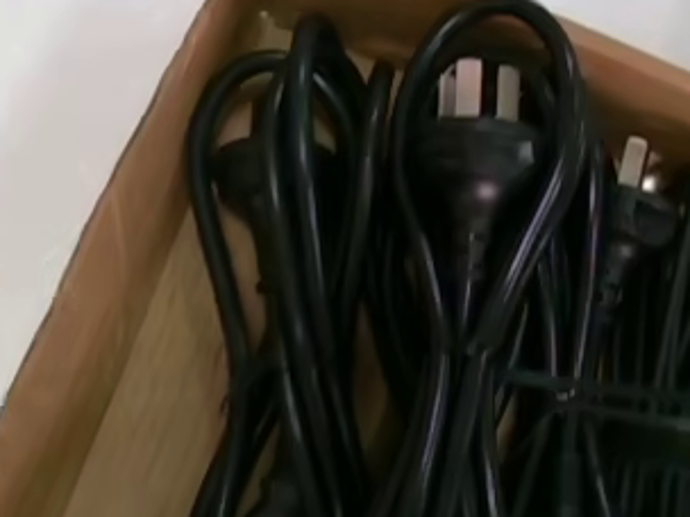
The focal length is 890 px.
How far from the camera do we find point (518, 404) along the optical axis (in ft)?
0.826

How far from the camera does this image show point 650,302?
263 mm

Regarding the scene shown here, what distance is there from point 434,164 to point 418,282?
3.0 cm

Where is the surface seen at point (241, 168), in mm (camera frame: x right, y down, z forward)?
(-28, -25, 257)

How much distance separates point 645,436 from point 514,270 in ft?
0.254

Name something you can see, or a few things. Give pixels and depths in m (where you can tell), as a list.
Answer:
- cables (443,420)
- box (101,239): 0.224 m
- plugs (480,139): 0.220 m

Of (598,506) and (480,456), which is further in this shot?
(598,506)

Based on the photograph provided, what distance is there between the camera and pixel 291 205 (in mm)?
249

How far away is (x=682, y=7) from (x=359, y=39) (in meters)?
0.132

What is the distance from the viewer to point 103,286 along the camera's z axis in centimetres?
23.4

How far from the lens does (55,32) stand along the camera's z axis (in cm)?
28.9

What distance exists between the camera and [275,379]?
0.245 metres

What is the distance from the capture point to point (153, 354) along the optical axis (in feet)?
0.879

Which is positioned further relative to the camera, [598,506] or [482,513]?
[598,506]

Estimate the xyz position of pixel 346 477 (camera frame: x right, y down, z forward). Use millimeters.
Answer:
(1, 58, 238)

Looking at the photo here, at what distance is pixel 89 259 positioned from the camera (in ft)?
0.726

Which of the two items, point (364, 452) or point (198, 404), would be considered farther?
point (198, 404)

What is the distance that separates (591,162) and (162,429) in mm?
146
